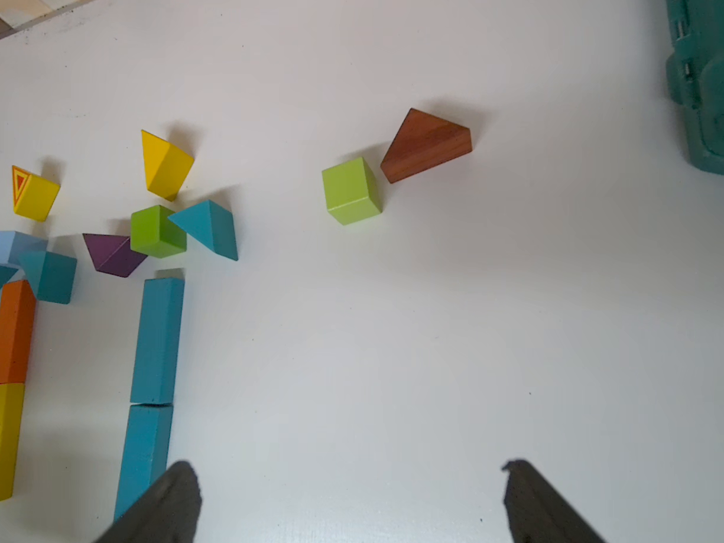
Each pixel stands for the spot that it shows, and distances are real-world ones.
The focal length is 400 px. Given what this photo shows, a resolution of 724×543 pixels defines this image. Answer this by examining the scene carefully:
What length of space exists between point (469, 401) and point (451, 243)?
9.2cm

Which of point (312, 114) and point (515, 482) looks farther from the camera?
point (312, 114)

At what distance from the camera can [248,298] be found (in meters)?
0.30

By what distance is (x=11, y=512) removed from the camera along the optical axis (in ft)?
1.07

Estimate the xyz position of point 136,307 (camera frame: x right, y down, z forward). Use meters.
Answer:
(-0.194, 0.028, 0.333)

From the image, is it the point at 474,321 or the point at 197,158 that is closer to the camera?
the point at 474,321

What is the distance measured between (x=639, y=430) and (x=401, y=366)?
0.420 feet

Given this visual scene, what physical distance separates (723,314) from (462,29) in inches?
9.13

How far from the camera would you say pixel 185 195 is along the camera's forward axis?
0.34 metres

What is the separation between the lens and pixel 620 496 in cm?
21.4

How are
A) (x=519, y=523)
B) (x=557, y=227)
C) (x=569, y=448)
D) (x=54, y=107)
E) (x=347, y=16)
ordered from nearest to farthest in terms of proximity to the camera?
(x=519, y=523)
(x=569, y=448)
(x=557, y=227)
(x=347, y=16)
(x=54, y=107)

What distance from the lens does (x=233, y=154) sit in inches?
13.17

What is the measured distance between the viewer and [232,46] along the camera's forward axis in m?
0.36

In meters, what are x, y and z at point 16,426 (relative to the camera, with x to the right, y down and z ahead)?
(-0.308, 0.128, 0.342)

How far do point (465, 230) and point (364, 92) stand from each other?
131 mm

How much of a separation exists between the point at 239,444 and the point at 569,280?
23.8 cm

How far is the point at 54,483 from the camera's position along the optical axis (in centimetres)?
32.1

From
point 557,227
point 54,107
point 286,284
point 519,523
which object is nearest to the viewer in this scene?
point 519,523

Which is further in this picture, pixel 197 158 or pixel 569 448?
pixel 197 158

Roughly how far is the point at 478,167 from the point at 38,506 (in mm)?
427

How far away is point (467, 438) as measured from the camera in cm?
23.9

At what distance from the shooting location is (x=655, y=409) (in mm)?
217

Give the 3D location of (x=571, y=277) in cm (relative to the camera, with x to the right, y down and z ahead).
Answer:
(12.2, 0.3, 24.0)
